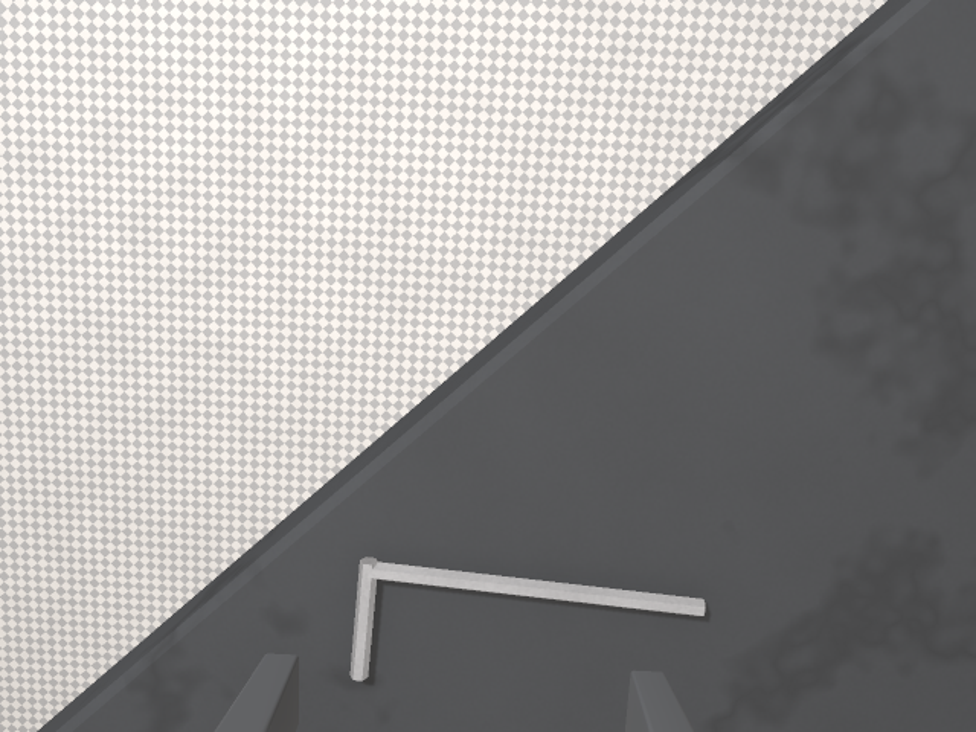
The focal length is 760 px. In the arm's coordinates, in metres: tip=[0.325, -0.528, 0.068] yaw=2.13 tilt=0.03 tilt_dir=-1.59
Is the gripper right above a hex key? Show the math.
Hex key: at (494, 586)
Where the gripper would land: (476, 547)
Offset right in the image: about 0.004 m
Offset up in the image: about -0.006 m
Image right, in the arm's axes = (cos(yaw), sin(yaw)) = (cos(2.13), sin(2.13)) = (-0.531, 0.848)
Image up, in the arm's axes = (-sin(yaw), cos(yaw)) = (-0.848, -0.531)
Move = offset right * image right + offset up * image up = 0.004 * (-0.531, 0.848) + (-0.006) * (-0.848, -0.531) = (0.003, 0.007) m
New position = tip + move = (0.325, -0.528) + (0.003, 0.007) = (0.328, -0.521) m
Distance to move = sqrt(0.003^2 + 0.007^2) = 0.008 m
Lined up (within 0.02 m)? 0.008 < 0.02, so yes
